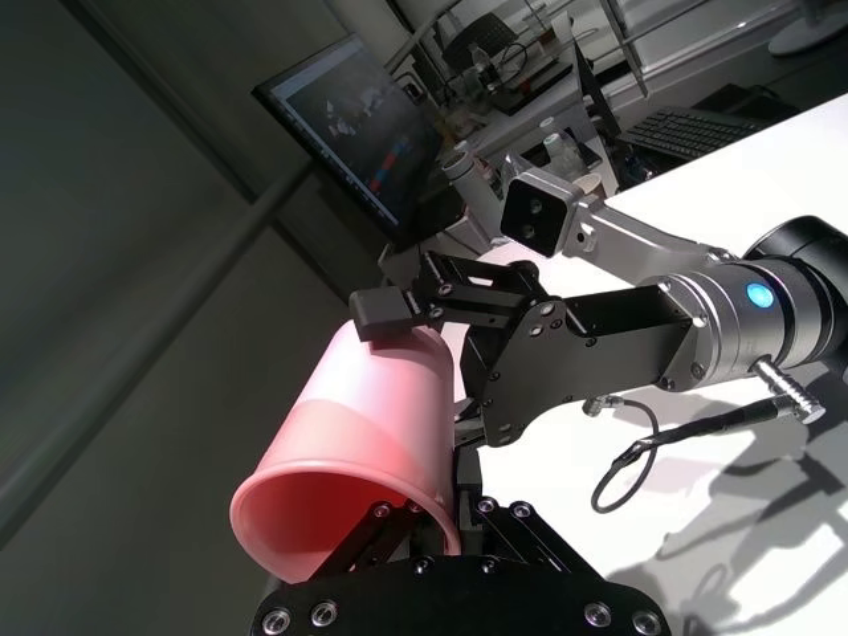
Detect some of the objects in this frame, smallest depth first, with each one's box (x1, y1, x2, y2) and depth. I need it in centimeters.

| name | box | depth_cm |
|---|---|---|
| paper cup | [574, 172, 607, 200] | 95.5 |
| clear plastic bottle | [543, 132, 587, 182] | 103.3 |
| black keyboard | [619, 107, 767, 160] | 110.5 |
| black computer monitor | [253, 36, 443, 242] | 111.7 |
| white bottle | [443, 151, 502, 241] | 112.0 |
| clear plastic bottle | [454, 140, 504, 199] | 112.6 |
| clear plastic bottle | [469, 42, 500, 87] | 194.5 |
| black office chair | [443, 13, 518, 73] | 295.9 |

